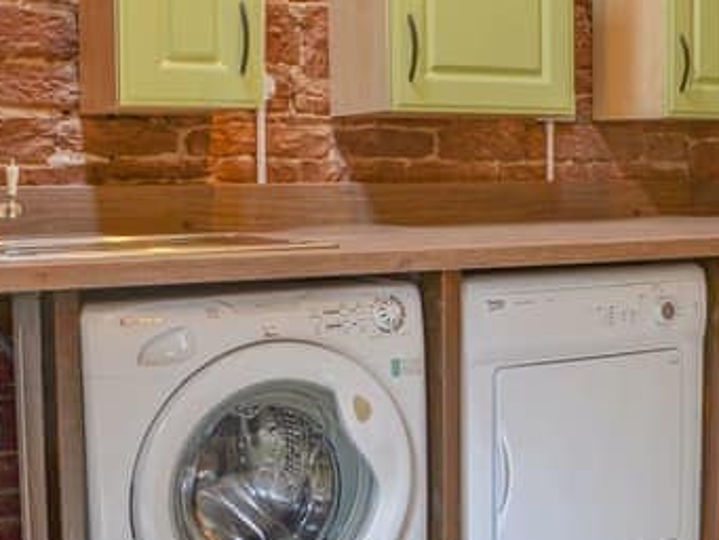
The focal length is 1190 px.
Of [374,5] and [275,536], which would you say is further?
[374,5]

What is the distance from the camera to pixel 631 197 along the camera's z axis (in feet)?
11.4

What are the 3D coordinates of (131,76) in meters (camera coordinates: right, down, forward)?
(-0.46, -0.39, 2.43)

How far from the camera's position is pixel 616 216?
3.46m

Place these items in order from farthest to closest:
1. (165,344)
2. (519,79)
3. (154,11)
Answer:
(519,79) > (154,11) > (165,344)

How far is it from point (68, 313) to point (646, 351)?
3.89 ft

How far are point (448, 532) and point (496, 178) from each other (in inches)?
49.4

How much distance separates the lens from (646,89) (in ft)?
10.4

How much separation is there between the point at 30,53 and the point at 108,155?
28cm

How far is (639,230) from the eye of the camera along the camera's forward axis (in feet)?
8.66

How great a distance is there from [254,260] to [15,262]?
390 mm

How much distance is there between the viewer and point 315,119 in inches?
117

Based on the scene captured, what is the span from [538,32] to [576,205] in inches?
25.9

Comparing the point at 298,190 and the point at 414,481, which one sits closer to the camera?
the point at 414,481

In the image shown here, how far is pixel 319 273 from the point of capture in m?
2.11

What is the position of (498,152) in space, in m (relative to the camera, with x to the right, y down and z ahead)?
(0.39, -0.32, 3.26)

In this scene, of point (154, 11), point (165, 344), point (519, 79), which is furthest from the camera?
point (519, 79)

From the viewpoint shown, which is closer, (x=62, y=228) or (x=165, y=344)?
(x=165, y=344)

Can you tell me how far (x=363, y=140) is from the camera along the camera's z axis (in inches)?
120

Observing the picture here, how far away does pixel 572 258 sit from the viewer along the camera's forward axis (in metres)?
2.34

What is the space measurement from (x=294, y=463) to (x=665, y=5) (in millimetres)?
1660

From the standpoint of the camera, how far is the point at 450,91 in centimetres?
278

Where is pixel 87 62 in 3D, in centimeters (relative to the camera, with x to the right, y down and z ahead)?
(-60, -46, 263)
